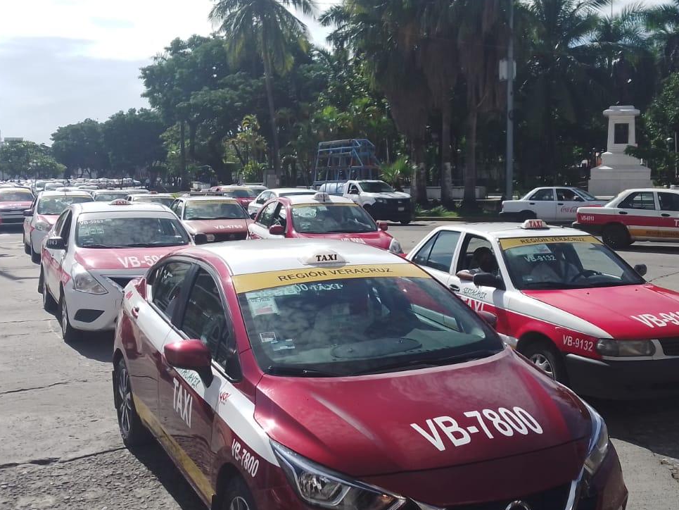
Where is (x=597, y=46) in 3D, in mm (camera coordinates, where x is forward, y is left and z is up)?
(43022, -12587, 10162)

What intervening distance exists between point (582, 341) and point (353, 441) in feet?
11.6

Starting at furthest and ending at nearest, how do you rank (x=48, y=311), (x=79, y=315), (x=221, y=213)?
(x=221, y=213)
(x=48, y=311)
(x=79, y=315)

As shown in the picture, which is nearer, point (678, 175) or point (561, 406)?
point (561, 406)

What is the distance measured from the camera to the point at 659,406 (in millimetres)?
7230

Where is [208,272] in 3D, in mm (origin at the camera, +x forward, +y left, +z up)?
(5209, 752, -102)

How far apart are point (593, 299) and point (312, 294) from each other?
3332 millimetres

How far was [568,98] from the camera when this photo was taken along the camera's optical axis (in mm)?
40948

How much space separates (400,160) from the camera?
47484 millimetres

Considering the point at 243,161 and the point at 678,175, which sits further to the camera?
the point at 243,161

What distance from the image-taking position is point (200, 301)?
519cm

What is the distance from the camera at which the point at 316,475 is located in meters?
3.54

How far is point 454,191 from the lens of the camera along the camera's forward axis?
146ft

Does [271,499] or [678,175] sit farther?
[678,175]

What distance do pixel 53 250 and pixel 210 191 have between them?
20687mm

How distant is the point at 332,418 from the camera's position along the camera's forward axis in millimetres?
3814

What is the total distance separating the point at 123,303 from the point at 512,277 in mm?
3280

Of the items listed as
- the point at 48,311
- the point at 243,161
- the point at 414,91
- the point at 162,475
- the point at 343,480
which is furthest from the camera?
the point at 243,161

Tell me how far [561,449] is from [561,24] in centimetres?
4144

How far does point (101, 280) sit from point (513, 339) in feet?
15.6

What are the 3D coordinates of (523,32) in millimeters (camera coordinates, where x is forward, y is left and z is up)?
(36314, -7556, 9134)

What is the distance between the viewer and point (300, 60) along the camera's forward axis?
62.0 meters

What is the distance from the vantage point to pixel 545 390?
4.25 meters
